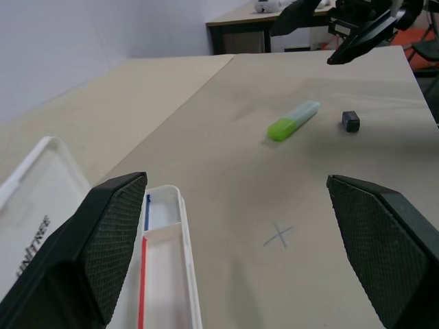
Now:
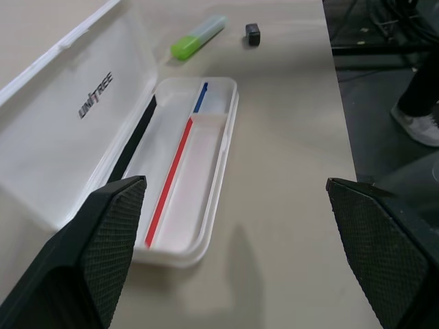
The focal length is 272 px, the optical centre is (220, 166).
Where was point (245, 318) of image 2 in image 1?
out of view
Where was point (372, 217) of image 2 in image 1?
on the gripper
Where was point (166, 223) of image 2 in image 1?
out of view
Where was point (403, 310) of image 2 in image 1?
on the gripper
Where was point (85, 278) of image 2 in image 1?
on the gripper
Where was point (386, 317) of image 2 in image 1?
on the gripper
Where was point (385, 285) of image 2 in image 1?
on the gripper
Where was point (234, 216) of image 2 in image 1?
out of view
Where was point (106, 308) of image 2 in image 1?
on the gripper
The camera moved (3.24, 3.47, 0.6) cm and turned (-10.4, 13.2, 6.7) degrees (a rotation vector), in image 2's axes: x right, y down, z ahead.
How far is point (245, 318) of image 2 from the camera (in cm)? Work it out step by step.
In image 1: out of view, so can't triangulate
Depth by eye ~ 14.4 cm
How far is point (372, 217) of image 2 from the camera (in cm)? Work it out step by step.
In image 1: it moves with the camera, so can't triangulate
Depth by eye ~ 7.4 cm
